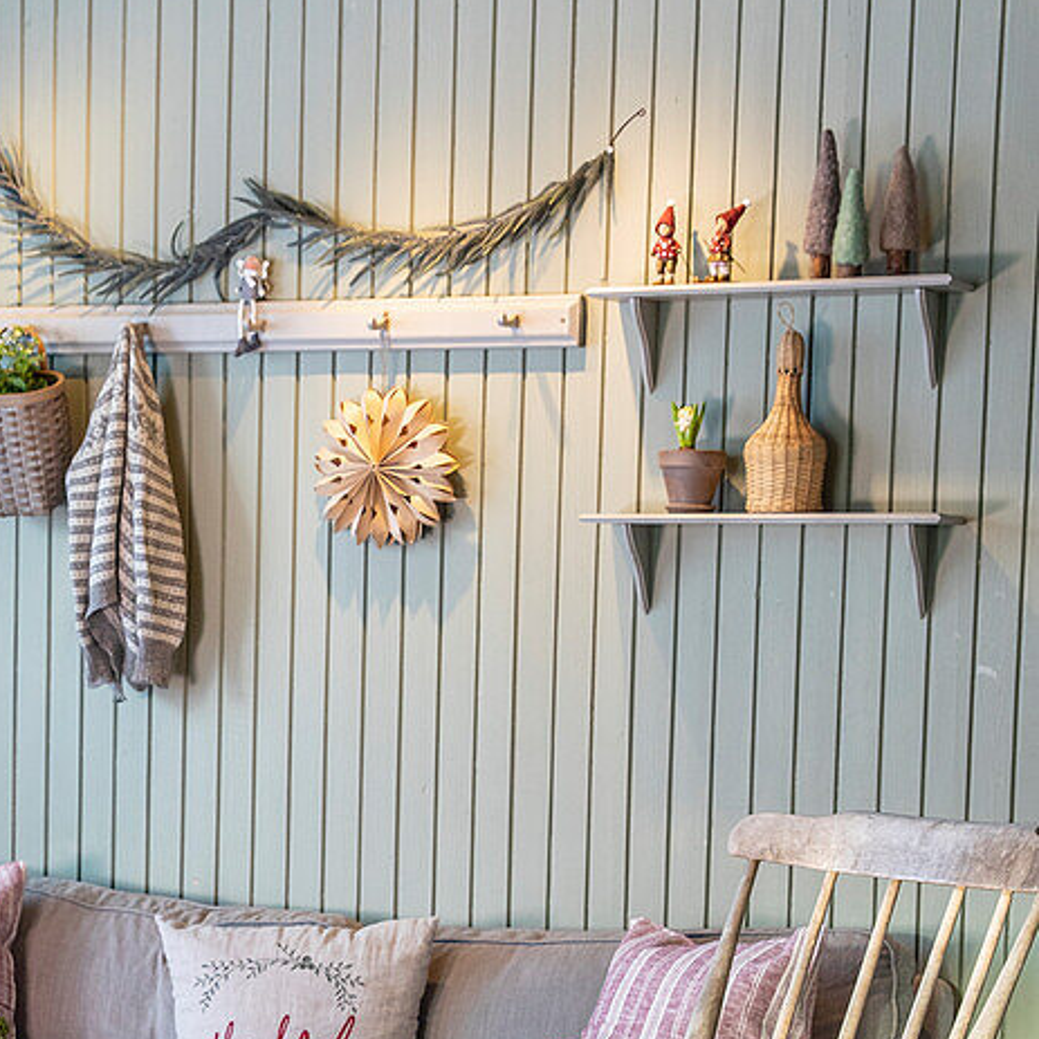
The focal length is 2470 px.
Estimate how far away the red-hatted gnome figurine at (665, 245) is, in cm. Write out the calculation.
Edges: (669, 204), (662, 286)
Actual span ~ 15.1 cm
Span in the image = sqrt((669 - 662)**2 + (286 - 204)**2) = 82 px
Depth = focal length * actual span / span in the image = 2470 * 15.1 / 82 = 454.8 cm
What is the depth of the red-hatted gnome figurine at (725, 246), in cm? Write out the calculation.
Edges: (733, 204), (714, 282)
Actual span ~ 14.6 cm
Span in the image = sqrt((733 - 714)**2 + (282 - 204)**2) = 80 px
Depth = focal length * actual span / span in the image = 2470 * 14.6 / 80 = 450.8 cm
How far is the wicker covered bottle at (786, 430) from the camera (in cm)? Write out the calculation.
Edges: (787, 327), (786, 513)
Actual span ~ 33.5 cm
Span in the image = sqrt((787 - 786)**2 + (513 - 327)**2) = 186 px
Depth = focal length * actual span / span in the image = 2470 * 33.5 / 186 = 444.9 cm
